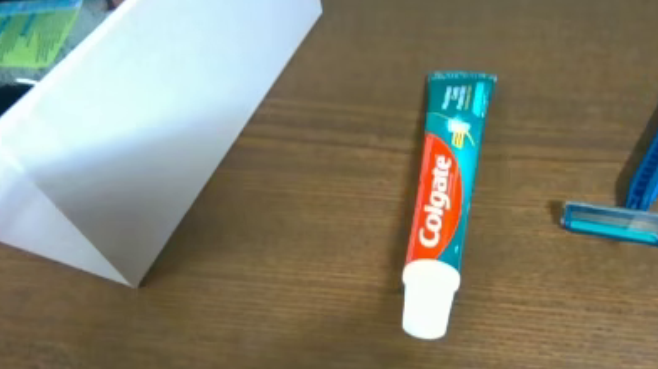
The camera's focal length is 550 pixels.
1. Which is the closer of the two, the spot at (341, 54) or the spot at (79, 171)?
The spot at (79, 171).
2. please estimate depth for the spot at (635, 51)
About 278 mm.
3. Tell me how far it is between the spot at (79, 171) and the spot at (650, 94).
About 254 mm.
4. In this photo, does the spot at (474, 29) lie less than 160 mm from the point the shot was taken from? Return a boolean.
False
